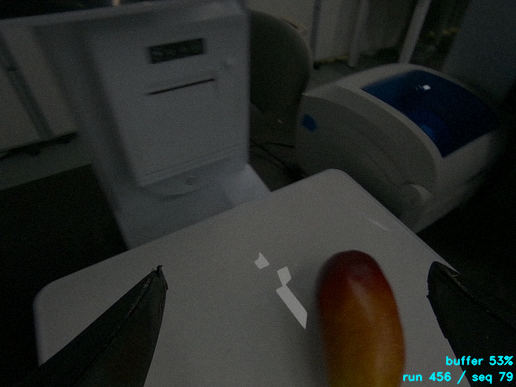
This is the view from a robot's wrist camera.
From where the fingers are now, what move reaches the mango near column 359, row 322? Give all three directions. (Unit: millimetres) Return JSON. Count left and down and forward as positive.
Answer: {"left_mm": -55, "down_mm": 114, "forward_mm": 73}
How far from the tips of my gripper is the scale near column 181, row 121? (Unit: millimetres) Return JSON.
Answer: {"result_mm": 244}
